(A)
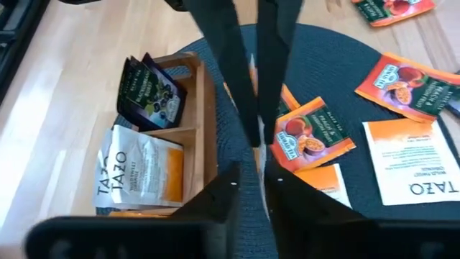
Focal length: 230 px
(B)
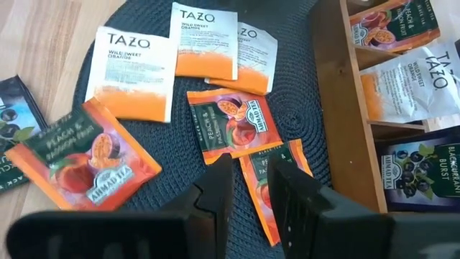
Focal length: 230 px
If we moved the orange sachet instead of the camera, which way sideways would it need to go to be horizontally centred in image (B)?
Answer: right
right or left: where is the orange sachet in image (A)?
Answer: right
